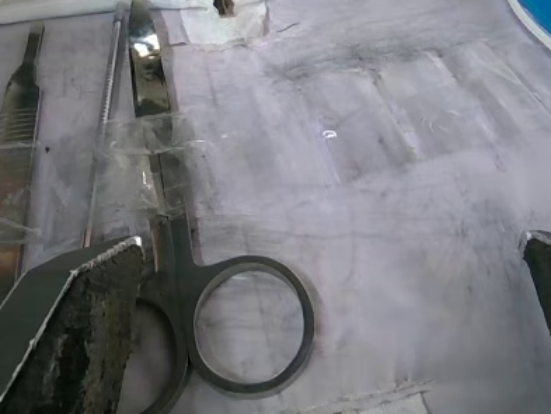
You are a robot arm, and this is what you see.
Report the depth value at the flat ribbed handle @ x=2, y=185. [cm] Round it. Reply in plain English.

Measured from the camera, the flat ribbed handle @ x=2, y=185 is 12 cm away.

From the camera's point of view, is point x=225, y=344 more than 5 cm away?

Yes.

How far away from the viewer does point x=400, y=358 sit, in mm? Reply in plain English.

Relative to the camera, point x=400, y=358 sits at a depth of 93 mm.

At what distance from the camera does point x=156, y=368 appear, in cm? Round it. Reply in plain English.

Point x=156, y=368 sits 9 cm from the camera.

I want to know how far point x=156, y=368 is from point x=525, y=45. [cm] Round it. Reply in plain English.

In the real scene, point x=156, y=368 and point x=525, y=45 are separated by 12 cm, point to point.

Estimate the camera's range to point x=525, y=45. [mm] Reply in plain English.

In this image, the depth of point x=525, y=45 is roughly 141 mm.

